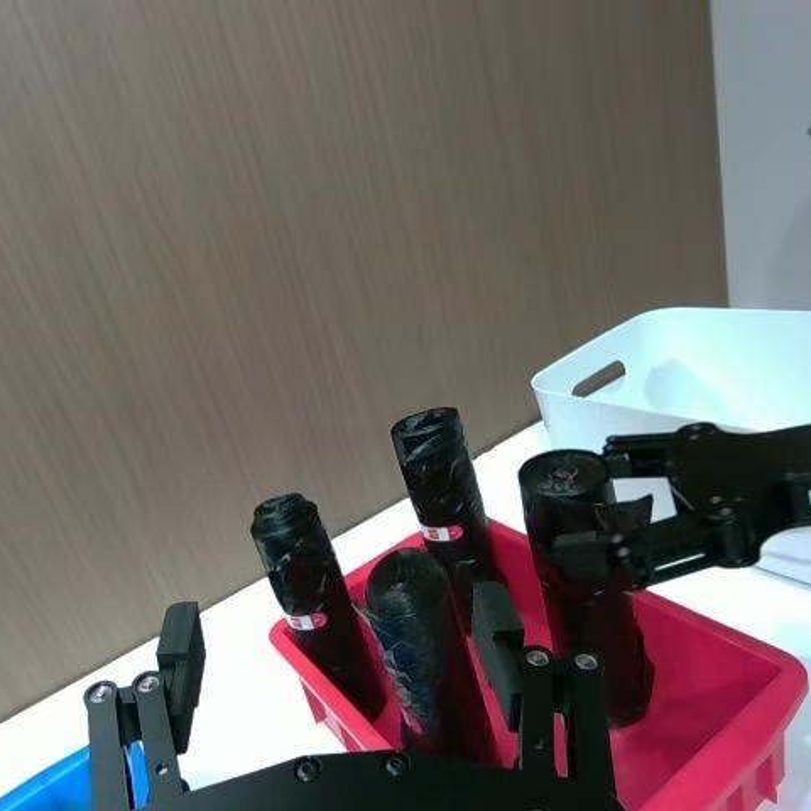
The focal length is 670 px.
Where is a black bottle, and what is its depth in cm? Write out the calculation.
Position in the image: (291, 536)
Opposite edges: (288, 621), (349, 597)
Size in pixels = sqrt((349 - 288)**2 + (621 - 597)**2) = 66 px
True size ~ 4.0 cm
Depth = focal length * true size / size in pixels = 670 * 4.0 / 66 = 40.6 cm
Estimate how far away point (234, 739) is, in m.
0.47
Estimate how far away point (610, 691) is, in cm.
36.4
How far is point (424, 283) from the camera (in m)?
0.65
